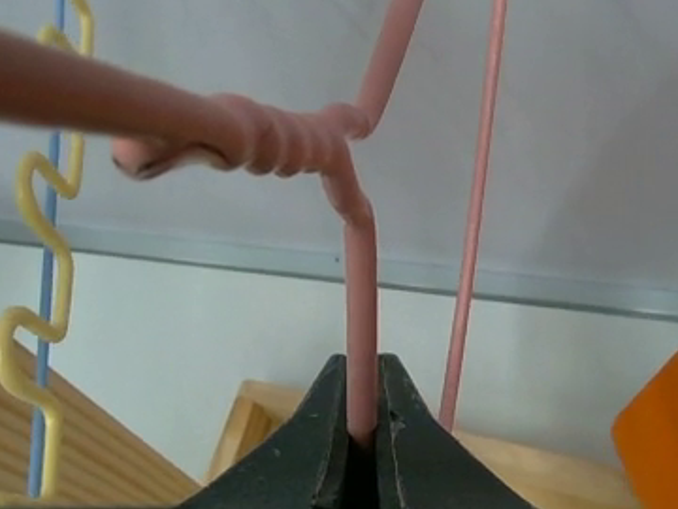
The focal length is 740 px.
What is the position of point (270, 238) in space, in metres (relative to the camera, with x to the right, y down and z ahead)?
(-0.059, -0.014, 0.648)

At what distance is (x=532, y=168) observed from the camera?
49.1 centimetres

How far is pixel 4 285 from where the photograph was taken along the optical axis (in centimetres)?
67.5

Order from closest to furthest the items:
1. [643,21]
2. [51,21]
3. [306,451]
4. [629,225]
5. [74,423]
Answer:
[306,451] → [74,423] → [643,21] → [51,21] → [629,225]

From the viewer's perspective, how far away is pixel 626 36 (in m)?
0.38

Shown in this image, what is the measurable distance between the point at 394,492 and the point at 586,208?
47.3cm

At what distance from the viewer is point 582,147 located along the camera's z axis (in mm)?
461

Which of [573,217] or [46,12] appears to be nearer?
[46,12]

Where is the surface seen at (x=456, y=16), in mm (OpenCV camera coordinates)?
(63, -126, 390)

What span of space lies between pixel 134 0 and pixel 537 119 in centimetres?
24.7

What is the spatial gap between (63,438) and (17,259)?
1.467 feet

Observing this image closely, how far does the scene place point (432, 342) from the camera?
0.59 meters

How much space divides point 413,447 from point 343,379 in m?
0.03

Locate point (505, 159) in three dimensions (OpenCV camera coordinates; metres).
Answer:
(0.111, -0.063, 0.487)

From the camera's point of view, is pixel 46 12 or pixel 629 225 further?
pixel 629 225

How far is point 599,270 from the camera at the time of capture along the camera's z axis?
58.2 centimetres

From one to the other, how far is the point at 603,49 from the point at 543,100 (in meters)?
0.05

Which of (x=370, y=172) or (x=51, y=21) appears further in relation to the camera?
(x=370, y=172)

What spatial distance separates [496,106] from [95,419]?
0.29 metres

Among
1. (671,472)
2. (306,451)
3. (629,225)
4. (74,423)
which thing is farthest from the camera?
(629,225)

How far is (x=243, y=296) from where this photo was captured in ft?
2.08

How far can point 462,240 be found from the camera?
1.927 feet

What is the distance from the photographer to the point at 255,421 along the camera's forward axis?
0.54m
